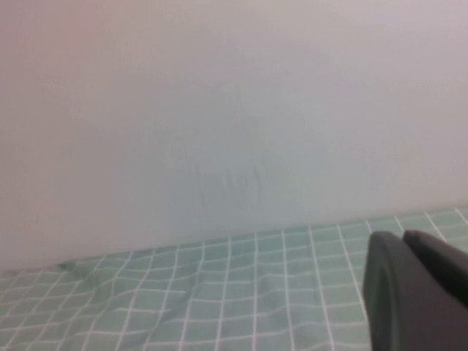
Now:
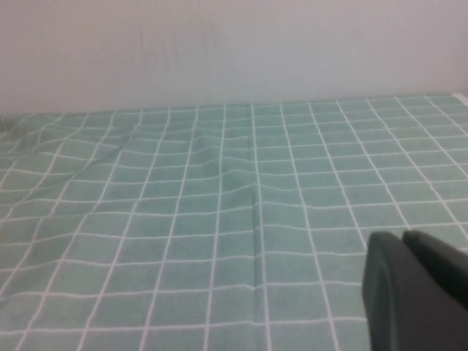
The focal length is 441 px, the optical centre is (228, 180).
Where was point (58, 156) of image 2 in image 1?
[132, 311]
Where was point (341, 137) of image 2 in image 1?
hidden
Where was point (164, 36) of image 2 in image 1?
[219, 177]
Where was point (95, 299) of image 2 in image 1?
out of view
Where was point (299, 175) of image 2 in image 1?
hidden
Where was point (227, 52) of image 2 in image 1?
[279, 183]
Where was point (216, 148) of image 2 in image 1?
[282, 291]
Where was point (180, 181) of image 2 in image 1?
[251, 337]
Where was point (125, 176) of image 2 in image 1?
[197, 334]
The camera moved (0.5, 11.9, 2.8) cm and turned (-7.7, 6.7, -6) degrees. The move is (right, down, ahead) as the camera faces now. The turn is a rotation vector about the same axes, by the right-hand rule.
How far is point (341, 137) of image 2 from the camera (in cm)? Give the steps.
In image 1: hidden, so can't triangulate
Depth by eye: about 62.6 cm
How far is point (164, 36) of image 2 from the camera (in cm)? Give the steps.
In image 1: (219, 177)
Lens distortion: small
With the camera's turn undone = (219, 177) rotated by (7.7, -6.7, 6) degrees = (170, 113)
Parallax in y = 113 - 36 = 77 px
Pixels from centre = 113 - 180 = -67 px
Depth = (focal length * move down - pixels from centre * move ahead) / parallax = (441 * 11.9 - (-67) * 2.8) / 77 = (5247.9 - (-187.6)) / 77 = 5435.5 / 77 = 70.6 cm
